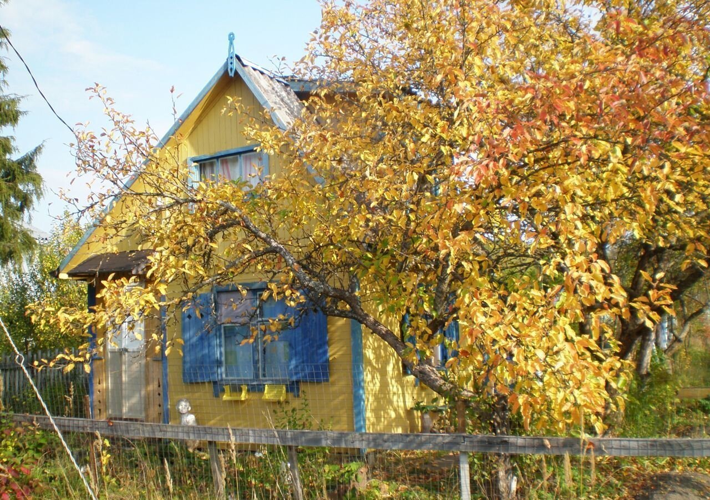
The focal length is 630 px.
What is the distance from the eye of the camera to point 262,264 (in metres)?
7.00

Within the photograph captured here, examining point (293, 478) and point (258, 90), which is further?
point (258, 90)

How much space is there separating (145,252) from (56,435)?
3.95m

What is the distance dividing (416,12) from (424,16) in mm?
300

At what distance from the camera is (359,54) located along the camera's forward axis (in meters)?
7.32

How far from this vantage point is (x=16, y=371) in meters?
11.6

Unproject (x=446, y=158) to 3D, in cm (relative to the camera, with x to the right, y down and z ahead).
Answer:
(84, -84, 573)

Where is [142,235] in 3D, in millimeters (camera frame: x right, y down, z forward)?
(-2414, -167, 7117)

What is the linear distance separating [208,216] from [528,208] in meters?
3.18

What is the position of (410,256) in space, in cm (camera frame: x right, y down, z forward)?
(48, 6, 543)

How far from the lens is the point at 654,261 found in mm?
7582

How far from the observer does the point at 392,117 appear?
594 cm

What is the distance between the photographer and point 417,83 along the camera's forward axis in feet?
22.3

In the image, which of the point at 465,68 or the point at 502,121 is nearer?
the point at 502,121

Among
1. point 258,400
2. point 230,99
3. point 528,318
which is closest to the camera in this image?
point 528,318

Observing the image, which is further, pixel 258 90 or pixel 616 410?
pixel 258 90

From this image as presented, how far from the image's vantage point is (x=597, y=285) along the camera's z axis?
3662 millimetres

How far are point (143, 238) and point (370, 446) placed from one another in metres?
3.83

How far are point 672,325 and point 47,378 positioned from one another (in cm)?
1172

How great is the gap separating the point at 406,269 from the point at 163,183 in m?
2.70

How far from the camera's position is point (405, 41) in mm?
6652

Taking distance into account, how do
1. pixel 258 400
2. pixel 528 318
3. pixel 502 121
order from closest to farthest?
pixel 528 318
pixel 502 121
pixel 258 400

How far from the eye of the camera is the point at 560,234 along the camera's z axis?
4.31m
